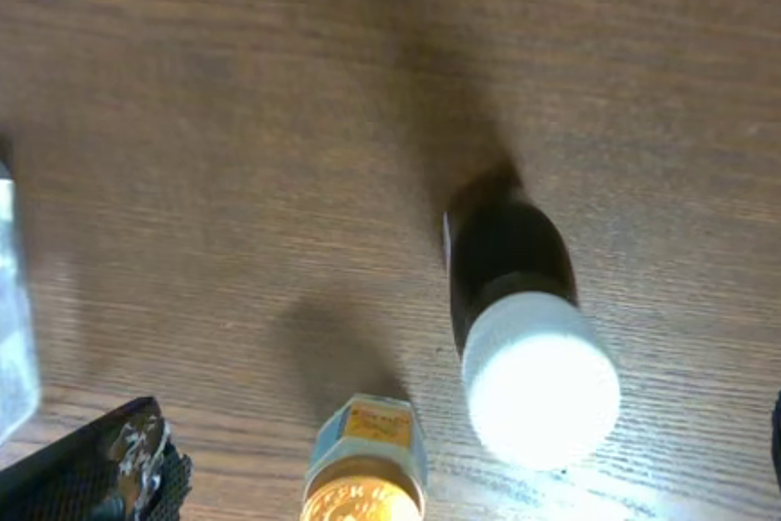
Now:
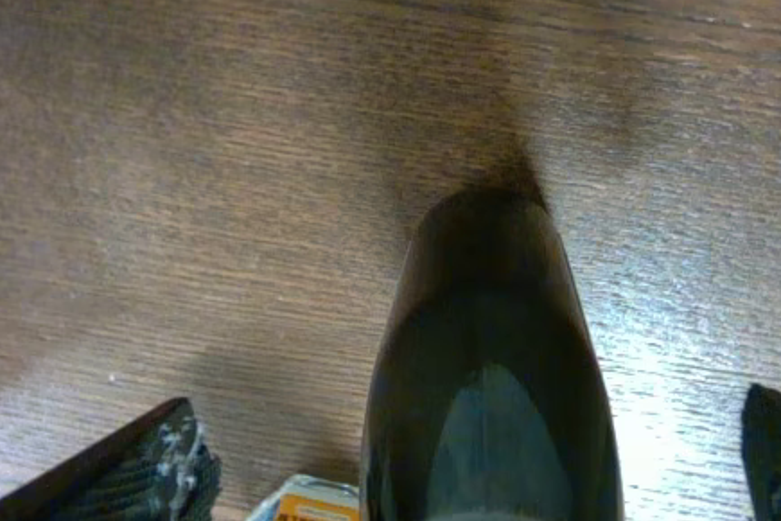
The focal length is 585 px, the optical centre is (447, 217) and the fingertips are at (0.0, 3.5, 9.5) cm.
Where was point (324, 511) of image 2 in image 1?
[380, 411]
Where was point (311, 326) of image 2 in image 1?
[373, 278]
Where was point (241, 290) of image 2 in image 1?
[326, 254]
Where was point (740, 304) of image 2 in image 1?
[643, 251]
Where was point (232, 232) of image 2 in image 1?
[324, 214]
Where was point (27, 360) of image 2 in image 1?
[167, 314]
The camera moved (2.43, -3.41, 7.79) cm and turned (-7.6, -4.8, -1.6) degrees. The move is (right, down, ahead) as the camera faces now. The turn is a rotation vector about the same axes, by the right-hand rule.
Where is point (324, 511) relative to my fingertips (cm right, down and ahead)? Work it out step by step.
Same point in image 1: (380, 411)
Lens distortion: small
Corrected for the turn = (380, 411) rotated by (7.6, 4.8, 1.6) degrees = (427, 326)
Shift in y = 326 - 511 = -185 px
Pixels from centre = 326 - 217 = 109 px
Depth = (focal length * move down - pixels from centre * move ahead) / shift = (585 * (-3.41) - 109 * 7.79) / (-185) = (-1994.85 - 849.11) / (-185) = -2843.96 / (-185) = 15.4 cm
Right of the camera = (x - centre x) * depth / focal length = (324 - 447) * 15.4 / 585 = -3.2 cm
Down from the camera = (y - centre y) * depth / focal length = (511 - 217) * 15.4 / 585 = 7.7 cm
From the fingertips = (right, down, depth) - fingertips = (-3.2, 7.7, 15.4) - (0.0, 3.5, 9.5) = (-3.2, 4.2, 5.9) cm
Between the fingers? no
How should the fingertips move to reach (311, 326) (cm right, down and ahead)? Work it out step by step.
Same point in image 1: (373, 278)
Lens distortion: small
Corrected for the turn = (373, 278) rotated by (7.6, 4.8, 1.6) degrees = (422, 199)
Shift in y = 199 - 326 = -127 px
Pixels from centre = 199 - 217 = -18 px
Depth = (focal length * move down - pixels from centre * move ahead) / shift = (585 * (-3.41) - (-18) * 7.79) / (-127) = (-1994.85 - (-140.22)) / (-127) = -1854.63 / (-127) = 14.6 cm
Right of the camera = (x - centre x) * depth / focal length = (311 - 447) * 14.6 / 585 = -3.4 cm
Down from the camera = (y - centre y) * depth / focal length = (326 - 217) * 14.6 / 585 = 2.7 cm
From the fingertips = (right, down, depth) - fingertips = (-3.4, 2.7, 14.6) - (0.0, 3.5, 9.5) = (-3.4, -0.8, 5.1) cm
Between the fingers? no
